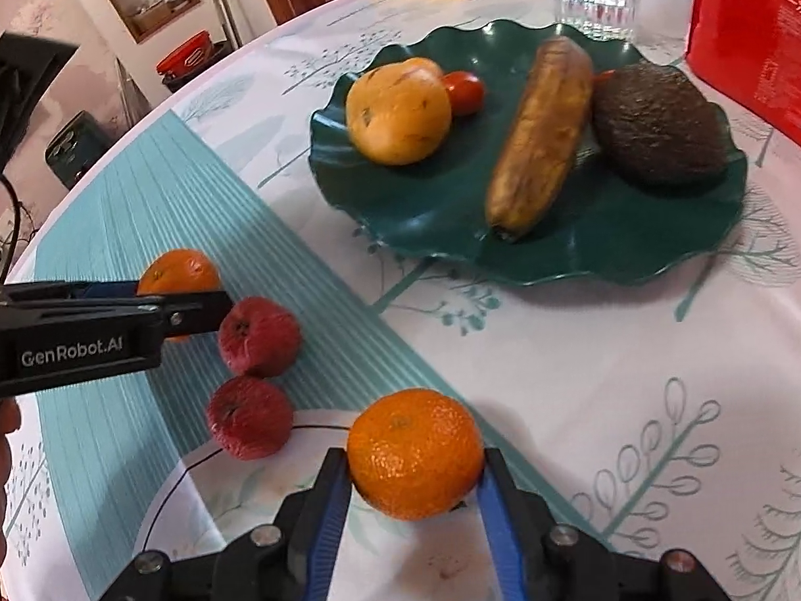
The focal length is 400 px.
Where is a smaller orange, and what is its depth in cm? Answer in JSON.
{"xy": [413, 448], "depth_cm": 10.5}
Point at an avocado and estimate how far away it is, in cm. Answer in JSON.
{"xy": [658, 130], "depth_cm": 12.8}
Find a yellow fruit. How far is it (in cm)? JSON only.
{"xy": [398, 110], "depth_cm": 15.9}
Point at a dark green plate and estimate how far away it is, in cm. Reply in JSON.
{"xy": [607, 228], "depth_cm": 15.6}
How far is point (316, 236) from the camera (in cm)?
19.4
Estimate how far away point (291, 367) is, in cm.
16.7
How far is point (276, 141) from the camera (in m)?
0.240
